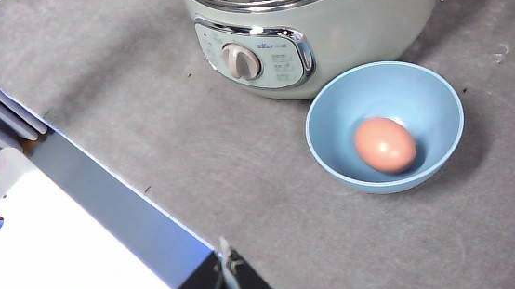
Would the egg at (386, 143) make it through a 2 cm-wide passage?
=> no
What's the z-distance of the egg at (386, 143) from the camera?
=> Seen from the camera, the egg at (386, 143) lies at a depth of 35.3 cm.
